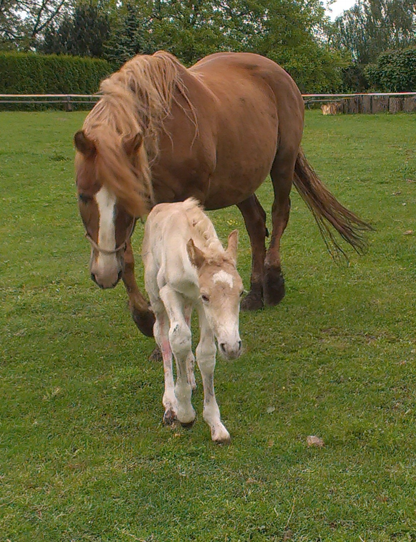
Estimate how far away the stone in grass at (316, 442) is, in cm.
328.5
